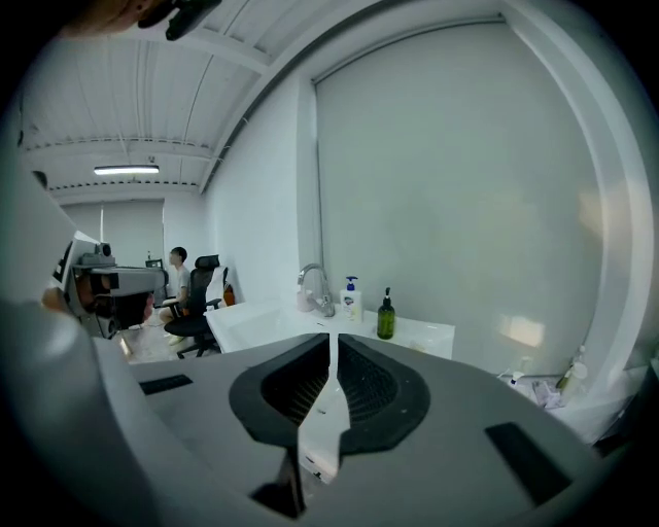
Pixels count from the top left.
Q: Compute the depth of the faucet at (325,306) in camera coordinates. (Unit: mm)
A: Depth: 688 millimeters.
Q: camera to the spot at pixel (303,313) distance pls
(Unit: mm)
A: Approximately 775 millimeters.
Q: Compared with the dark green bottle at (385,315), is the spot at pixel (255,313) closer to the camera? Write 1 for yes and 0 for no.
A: 0
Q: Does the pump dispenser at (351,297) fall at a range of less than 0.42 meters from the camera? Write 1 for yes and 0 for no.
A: 0
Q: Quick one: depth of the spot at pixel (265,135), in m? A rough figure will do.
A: 1.12 meters or so.
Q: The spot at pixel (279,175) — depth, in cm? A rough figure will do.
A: Approximately 99 centimeters.
